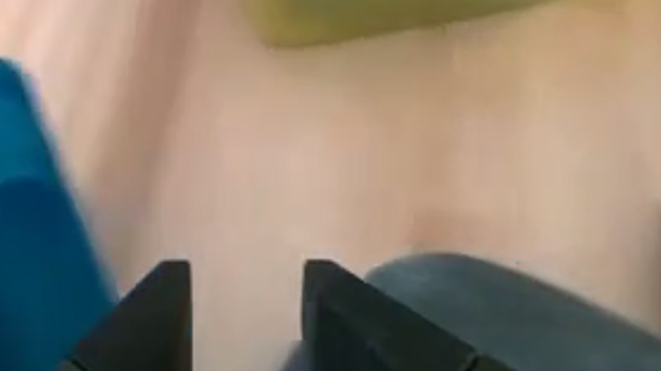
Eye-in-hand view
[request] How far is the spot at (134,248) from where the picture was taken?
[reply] 31.6 centimetres or so.
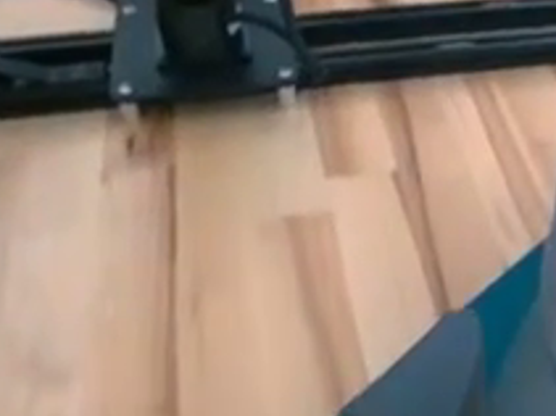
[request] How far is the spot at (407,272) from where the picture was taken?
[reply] 48.9 centimetres or so.
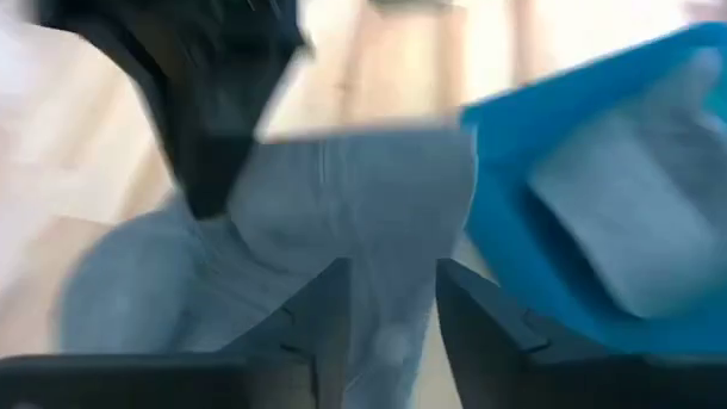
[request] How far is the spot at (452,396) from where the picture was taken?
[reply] 22.7 centimetres or so.
